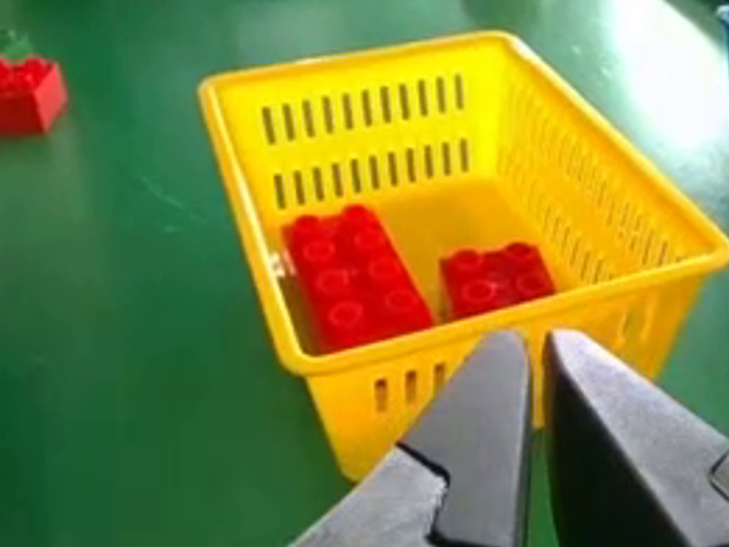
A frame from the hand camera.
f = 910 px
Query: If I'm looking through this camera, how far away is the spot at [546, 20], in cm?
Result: 47.3
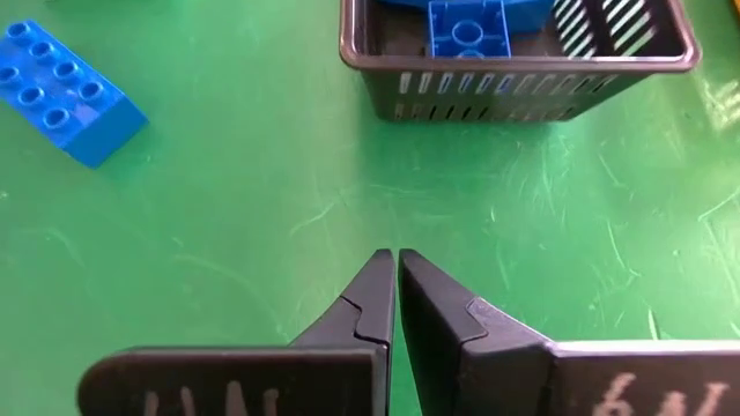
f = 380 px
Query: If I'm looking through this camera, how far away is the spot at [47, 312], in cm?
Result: 14.1
